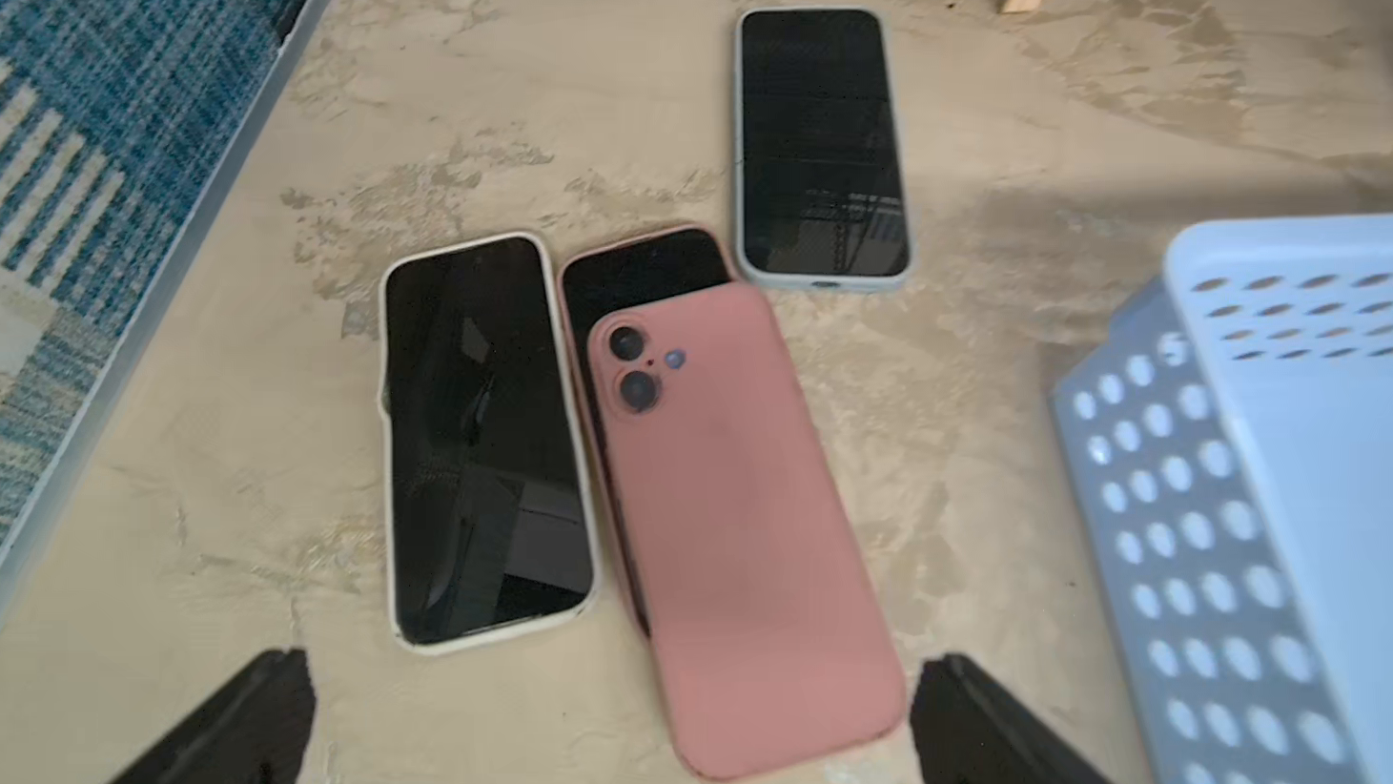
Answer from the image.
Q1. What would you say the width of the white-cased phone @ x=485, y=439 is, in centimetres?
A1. That'd be about 7.3 cm.

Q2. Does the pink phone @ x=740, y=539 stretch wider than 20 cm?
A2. No.

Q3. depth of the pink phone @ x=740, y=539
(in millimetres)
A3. About 217 mm.

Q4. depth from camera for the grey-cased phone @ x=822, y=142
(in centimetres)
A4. 28.7 cm, roughly.

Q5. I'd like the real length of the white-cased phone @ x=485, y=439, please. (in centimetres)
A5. Probably 14.7 cm.

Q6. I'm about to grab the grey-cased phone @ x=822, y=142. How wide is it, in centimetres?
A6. 7.2 cm

